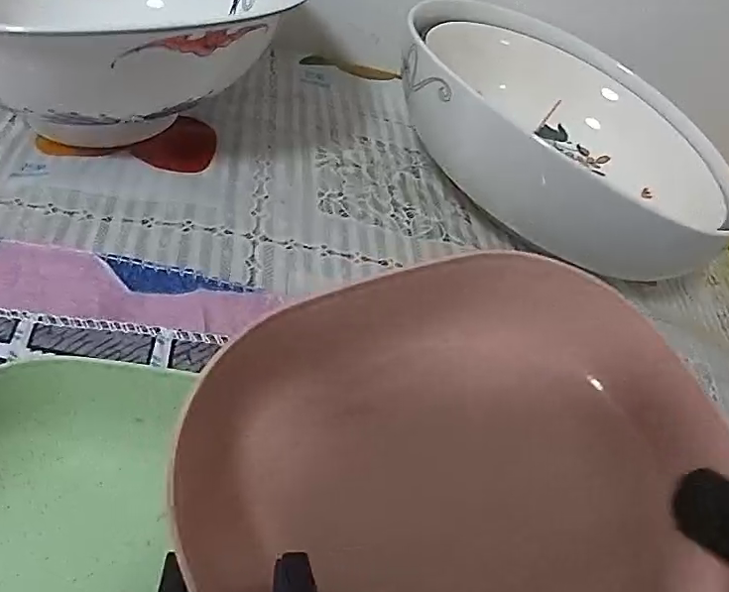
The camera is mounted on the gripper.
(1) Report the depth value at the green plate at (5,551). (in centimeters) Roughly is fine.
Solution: 12cm from the camera.
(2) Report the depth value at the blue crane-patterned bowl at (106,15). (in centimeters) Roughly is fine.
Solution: 29cm from the camera.
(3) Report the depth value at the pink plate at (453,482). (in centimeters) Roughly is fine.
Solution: 15cm from the camera.
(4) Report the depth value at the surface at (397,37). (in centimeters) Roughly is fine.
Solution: 36cm from the camera.
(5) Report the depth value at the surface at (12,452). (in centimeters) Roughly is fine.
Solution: 14cm from the camera.
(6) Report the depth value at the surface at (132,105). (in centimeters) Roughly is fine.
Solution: 21cm from the camera.
